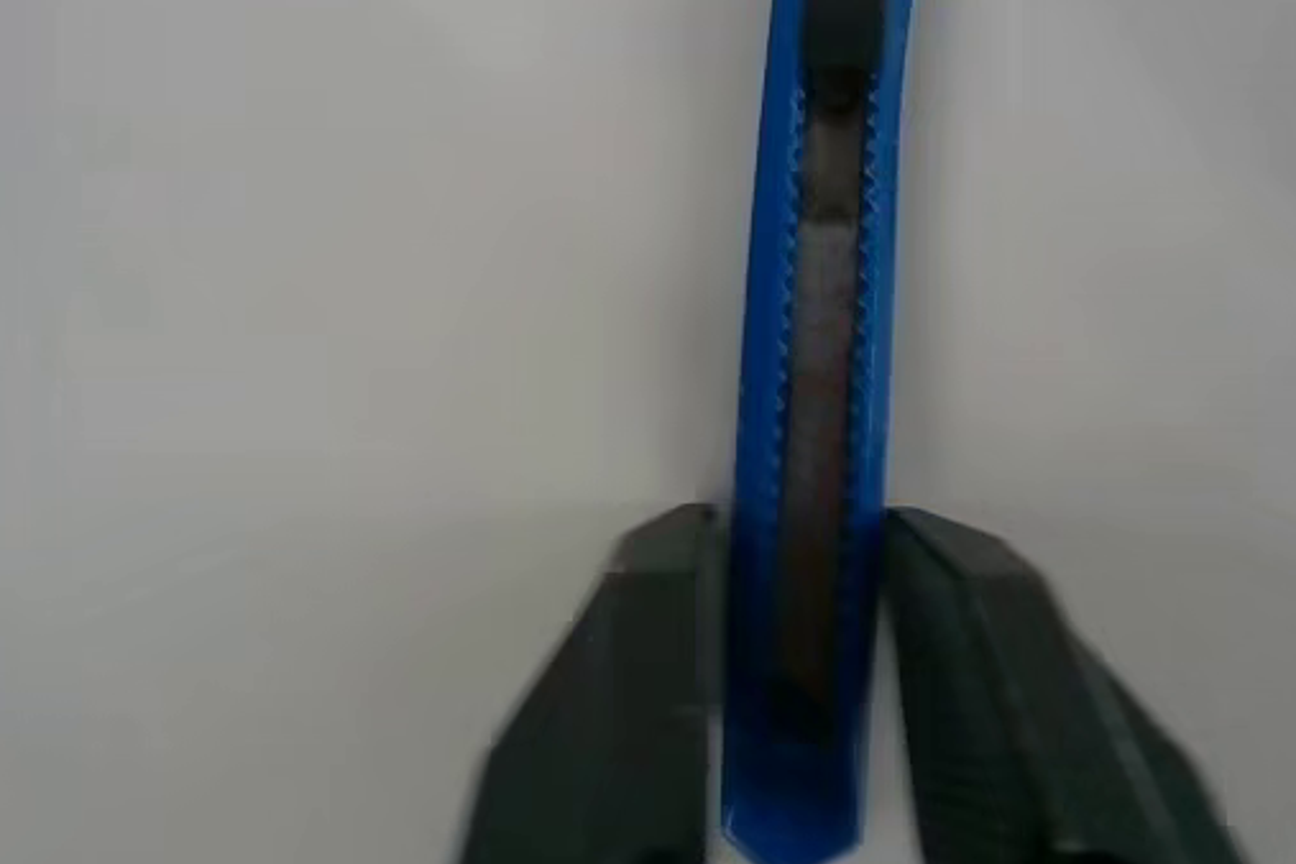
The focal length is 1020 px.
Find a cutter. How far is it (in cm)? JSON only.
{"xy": [814, 331], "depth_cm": 9.8}
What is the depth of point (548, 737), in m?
0.068
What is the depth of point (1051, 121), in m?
0.107
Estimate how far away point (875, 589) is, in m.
0.095
